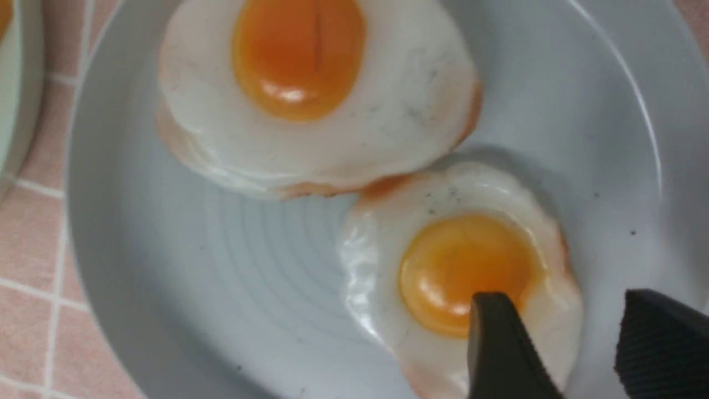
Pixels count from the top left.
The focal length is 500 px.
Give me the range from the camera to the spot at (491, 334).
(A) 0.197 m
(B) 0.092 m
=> (B) 0.092 m
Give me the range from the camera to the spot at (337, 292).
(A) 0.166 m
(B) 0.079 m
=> (A) 0.166 m
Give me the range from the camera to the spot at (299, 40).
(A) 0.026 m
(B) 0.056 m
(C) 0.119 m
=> (C) 0.119 m
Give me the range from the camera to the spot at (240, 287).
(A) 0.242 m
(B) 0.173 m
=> (B) 0.173 m
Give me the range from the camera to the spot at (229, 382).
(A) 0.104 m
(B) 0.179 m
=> (B) 0.179 m
